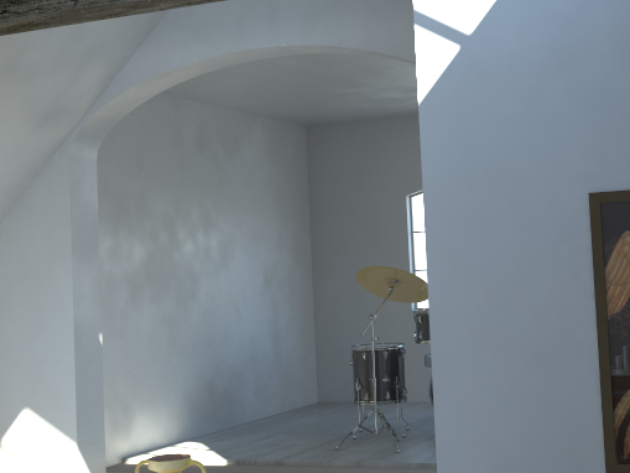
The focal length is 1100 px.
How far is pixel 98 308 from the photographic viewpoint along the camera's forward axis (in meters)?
6.92

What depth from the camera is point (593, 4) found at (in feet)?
13.3

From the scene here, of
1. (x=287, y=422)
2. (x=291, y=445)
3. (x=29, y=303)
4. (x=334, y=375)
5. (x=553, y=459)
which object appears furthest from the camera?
(x=334, y=375)

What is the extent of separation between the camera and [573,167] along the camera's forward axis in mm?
4083

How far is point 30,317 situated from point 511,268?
3.65m

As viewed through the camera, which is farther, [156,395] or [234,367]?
[234,367]

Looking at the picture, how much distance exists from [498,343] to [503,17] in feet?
4.15

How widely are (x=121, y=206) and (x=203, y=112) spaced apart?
1.54 meters

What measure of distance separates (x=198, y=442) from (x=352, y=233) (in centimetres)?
317

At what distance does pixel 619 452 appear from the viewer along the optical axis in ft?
13.1

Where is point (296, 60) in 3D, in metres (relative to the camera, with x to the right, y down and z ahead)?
(-0.14, -1.32, 8.21)

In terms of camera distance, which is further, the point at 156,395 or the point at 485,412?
the point at 156,395

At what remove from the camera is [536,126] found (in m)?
4.15

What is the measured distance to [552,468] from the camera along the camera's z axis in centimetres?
411

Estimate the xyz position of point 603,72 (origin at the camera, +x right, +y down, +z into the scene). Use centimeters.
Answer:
(108, -62, 403)

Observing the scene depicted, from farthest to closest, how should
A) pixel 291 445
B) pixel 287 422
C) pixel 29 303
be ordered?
pixel 287 422
pixel 291 445
pixel 29 303

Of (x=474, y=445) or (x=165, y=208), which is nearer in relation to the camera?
(x=474, y=445)

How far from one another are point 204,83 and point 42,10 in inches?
151

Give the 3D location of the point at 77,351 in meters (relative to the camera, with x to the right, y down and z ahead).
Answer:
(-1.40, 0.68, 6.72)

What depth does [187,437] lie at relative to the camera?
9.52m

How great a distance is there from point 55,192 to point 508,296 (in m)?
3.50

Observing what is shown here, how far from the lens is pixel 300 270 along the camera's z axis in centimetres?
1153

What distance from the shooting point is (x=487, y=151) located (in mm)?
4235
